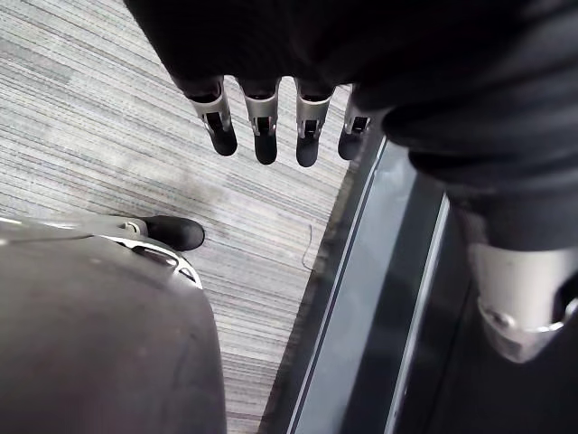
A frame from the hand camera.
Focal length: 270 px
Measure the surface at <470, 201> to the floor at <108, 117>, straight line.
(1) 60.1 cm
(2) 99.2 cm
1
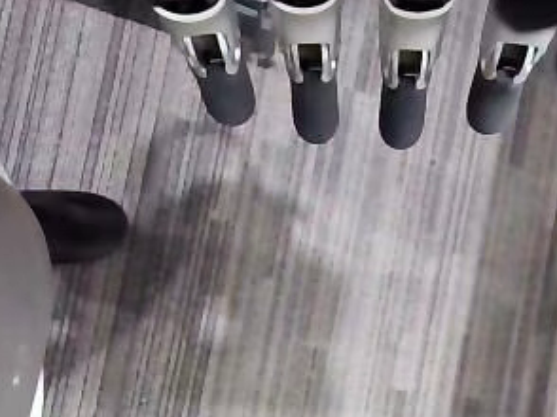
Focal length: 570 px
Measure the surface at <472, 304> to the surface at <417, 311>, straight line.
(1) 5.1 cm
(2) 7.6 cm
2
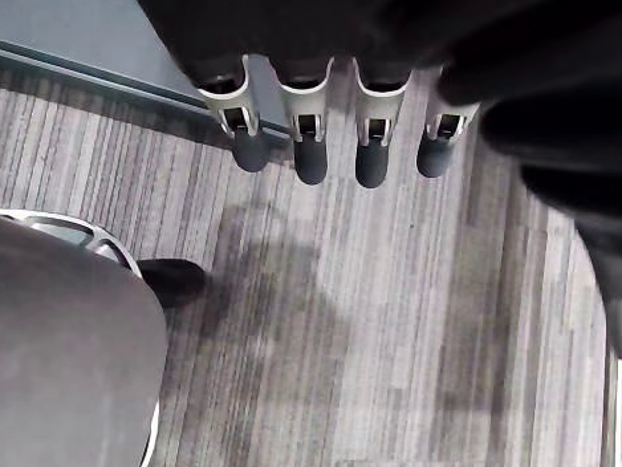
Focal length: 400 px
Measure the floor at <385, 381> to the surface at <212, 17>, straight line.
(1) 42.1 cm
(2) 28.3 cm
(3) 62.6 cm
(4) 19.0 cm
3
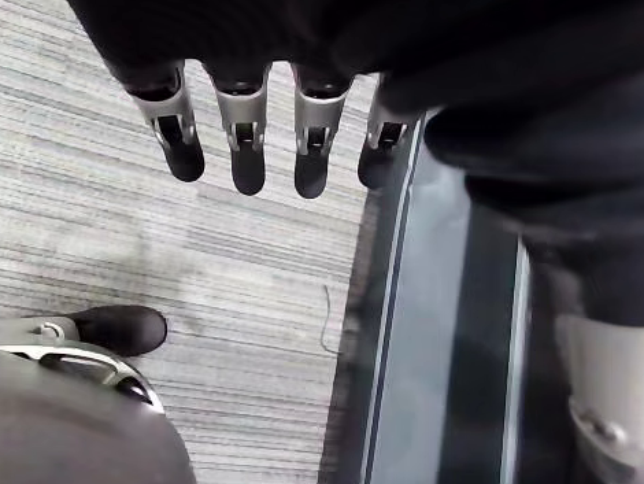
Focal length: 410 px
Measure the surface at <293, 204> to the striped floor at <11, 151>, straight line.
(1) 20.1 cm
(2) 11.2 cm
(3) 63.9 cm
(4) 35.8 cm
4
